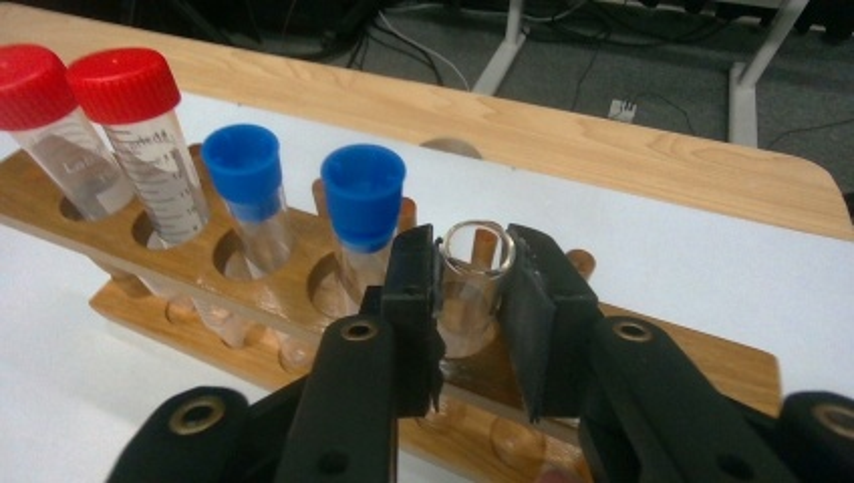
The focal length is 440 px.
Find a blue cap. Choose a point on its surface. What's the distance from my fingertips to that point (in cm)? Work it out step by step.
Where the fingertips would meet: pixel (460, 266), depth ~ 11.2 cm
Blue cap: pixel (363, 172), depth ~ 8.7 cm
Forward = object depth - fingertip depth = 8.7 - 11.2 = -2.5 cm
Right of the fingertips ~ -2.1 cm
Down from the fingertips ~ -2.0 cm
Total distance = sqrt(forward**2 + right**2 + down**2) = sqrt((-2.5)**2 + (-2.1)**2 + (-2.0)**2) = 3.8 cm
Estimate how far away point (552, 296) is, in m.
0.072
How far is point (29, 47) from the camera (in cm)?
10.5
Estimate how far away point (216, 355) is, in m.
0.180
